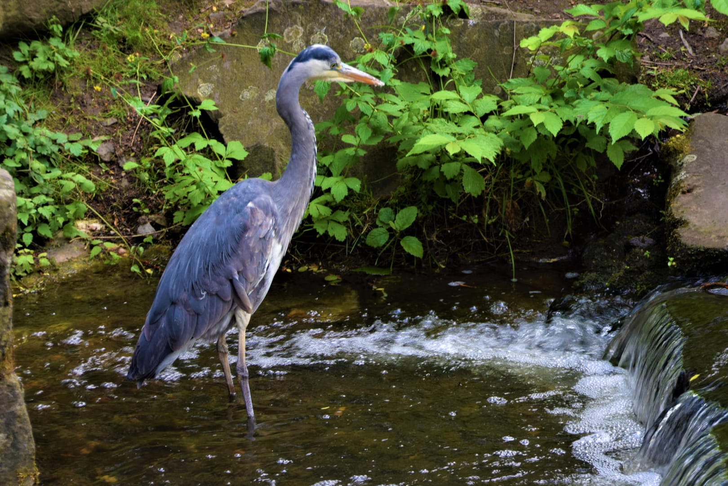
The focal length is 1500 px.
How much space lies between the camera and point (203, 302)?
732 centimetres

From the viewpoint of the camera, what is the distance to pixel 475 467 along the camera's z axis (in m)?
5.72

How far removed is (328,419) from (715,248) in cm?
253

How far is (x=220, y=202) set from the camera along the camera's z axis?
772cm

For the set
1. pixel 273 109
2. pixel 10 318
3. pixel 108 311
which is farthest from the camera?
pixel 273 109

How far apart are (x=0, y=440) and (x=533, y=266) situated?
554cm

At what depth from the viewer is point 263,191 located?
25.7ft

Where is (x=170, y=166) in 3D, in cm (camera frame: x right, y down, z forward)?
(-144, -57, 1115)

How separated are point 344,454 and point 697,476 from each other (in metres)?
1.76

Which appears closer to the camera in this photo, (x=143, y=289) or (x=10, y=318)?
(x=10, y=318)

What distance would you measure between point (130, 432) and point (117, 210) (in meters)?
4.94

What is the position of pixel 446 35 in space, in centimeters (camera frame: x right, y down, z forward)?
(58, -147, 1059)

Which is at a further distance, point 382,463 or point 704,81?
point 704,81

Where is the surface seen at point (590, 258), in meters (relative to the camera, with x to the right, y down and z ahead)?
(1.48, 0.10, 9.77)

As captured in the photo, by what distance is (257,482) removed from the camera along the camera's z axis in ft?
18.7

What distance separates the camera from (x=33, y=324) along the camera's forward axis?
355 inches

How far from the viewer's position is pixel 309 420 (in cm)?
670

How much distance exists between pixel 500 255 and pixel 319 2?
253 centimetres

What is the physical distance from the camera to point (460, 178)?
9.84 m

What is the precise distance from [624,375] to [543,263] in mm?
2832

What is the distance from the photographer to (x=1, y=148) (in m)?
10.7

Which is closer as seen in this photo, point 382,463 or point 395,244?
point 382,463

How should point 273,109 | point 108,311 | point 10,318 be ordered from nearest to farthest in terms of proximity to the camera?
point 10,318
point 108,311
point 273,109
